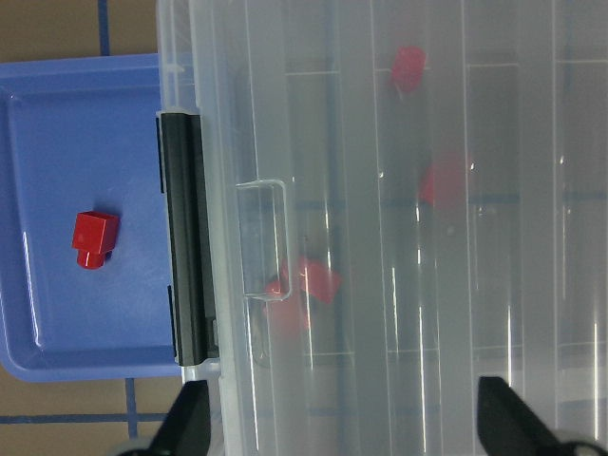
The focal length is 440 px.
In camera coordinates, pixel (153, 35) has a depth of 18.3 inches.
Judging by eye, pixel (62, 142) is 18.7 inches from the camera.
Along the camera's viewing axis, the red block at (94, 237) is 17.9 inches out.
